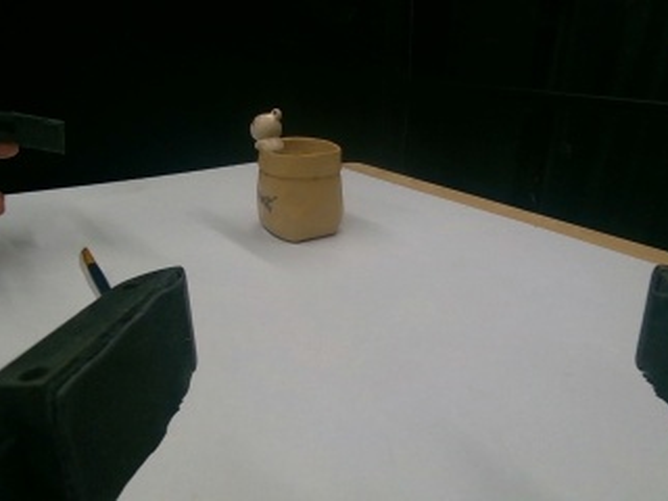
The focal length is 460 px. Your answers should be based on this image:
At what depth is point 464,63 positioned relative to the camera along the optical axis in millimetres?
1476

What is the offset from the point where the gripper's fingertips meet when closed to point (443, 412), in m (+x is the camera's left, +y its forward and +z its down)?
(-0.033, 0.099, 0.070)

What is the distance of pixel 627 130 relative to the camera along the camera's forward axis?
1.399m

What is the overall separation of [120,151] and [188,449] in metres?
0.947

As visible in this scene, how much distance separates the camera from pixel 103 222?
443mm

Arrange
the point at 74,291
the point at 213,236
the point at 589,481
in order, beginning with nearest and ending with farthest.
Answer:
the point at 589,481, the point at 74,291, the point at 213,236

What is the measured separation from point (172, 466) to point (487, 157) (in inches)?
60.04

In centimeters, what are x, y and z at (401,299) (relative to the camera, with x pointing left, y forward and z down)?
(-4.7, 30.9, 3.4)

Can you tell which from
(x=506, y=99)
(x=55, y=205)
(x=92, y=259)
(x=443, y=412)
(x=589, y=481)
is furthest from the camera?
(x=506, y=99)

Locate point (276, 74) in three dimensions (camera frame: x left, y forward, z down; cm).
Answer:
(14.1, 114.7, -44.1)

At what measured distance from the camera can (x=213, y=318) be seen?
11.36 inches

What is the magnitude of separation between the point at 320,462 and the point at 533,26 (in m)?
1.576

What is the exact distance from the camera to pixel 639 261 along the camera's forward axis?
0.364 meters

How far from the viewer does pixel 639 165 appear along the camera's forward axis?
1.431m

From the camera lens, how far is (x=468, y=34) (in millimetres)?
1438

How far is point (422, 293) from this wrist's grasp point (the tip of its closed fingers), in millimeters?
212

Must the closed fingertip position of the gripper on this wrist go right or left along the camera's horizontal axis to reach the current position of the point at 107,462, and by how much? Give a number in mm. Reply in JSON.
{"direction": "left", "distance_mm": 51}

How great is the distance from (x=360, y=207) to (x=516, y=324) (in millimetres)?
250

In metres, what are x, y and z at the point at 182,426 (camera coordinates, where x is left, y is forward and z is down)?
(0.066, 0.206, 0.078)

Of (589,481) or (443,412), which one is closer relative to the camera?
(589,481)

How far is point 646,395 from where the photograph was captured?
0.216m

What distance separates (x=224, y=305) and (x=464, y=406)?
6.50 inches

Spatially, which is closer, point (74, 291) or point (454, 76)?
point (74, 291)

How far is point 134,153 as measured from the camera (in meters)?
1.023

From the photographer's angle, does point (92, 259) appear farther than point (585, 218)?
No

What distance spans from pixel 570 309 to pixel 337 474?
0.202 meters

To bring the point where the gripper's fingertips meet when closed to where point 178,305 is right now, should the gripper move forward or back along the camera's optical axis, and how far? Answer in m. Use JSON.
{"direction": "back", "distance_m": 0.024}
